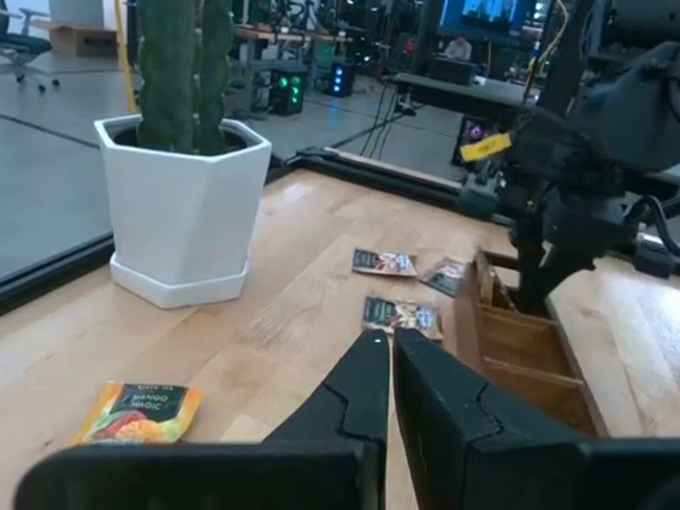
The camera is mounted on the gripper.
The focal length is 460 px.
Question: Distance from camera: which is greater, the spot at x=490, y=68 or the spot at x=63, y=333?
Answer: spot at x=490, y=68

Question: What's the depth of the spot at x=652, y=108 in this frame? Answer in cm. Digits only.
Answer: 28.1

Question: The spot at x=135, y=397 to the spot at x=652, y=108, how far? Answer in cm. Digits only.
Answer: 37.4

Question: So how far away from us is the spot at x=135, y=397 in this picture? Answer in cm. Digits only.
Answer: 29.4

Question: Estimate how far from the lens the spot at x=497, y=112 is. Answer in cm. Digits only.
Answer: 115.3

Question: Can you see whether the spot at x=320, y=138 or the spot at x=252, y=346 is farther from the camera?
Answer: spot at x=320, y=138

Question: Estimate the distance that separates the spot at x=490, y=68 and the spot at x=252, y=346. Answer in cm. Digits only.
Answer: 114.6

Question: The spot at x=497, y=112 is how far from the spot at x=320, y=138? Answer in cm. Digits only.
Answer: 215.2

